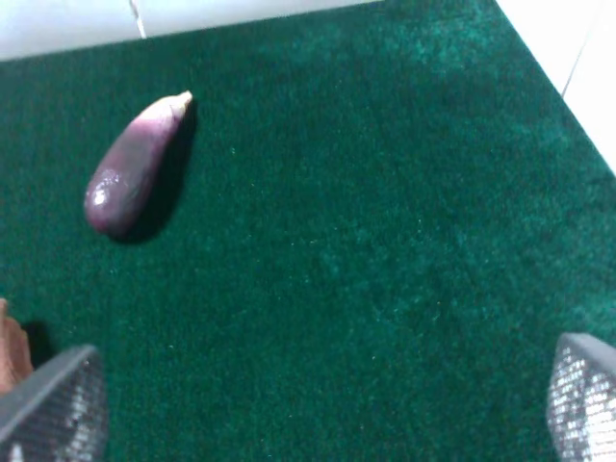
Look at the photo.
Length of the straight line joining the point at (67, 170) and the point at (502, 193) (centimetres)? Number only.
37.8
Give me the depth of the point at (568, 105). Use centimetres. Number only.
53.9
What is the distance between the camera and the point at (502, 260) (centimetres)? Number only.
44.4
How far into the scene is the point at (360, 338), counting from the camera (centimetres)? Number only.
41.2
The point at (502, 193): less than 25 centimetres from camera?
No.
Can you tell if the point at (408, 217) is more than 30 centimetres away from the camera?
Yes.
